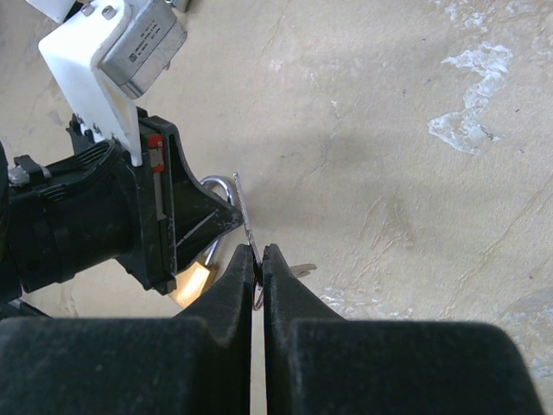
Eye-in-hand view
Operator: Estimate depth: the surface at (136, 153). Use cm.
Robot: 17.9 cm
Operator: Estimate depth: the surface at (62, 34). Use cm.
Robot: 15.9 cm
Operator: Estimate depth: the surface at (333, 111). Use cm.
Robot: 25.8 cm
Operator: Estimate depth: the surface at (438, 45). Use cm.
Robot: 22.1 cm
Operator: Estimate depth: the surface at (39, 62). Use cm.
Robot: 48.7 cm
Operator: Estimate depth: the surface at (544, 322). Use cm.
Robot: 19.4 cm
